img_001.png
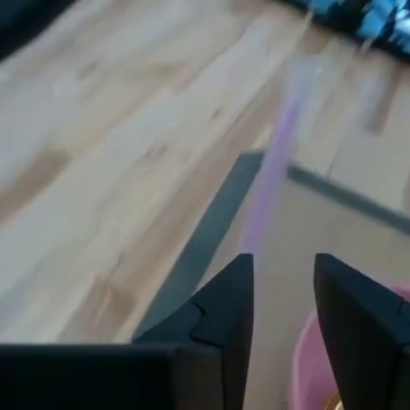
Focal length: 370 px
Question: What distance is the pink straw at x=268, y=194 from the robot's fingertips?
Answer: about 29.0 centimetres

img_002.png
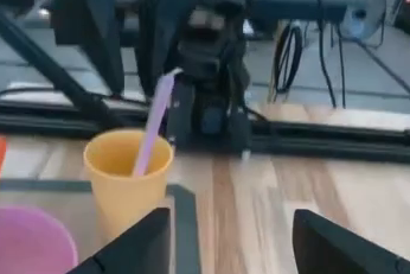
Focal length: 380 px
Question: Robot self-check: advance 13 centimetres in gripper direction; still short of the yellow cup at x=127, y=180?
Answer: yep

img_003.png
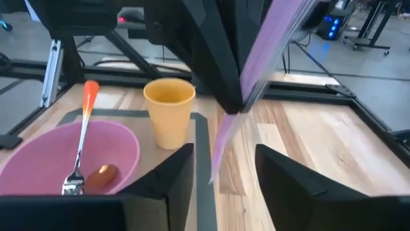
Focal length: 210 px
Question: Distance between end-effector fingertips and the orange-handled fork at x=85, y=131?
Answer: about 26.0 centimetres

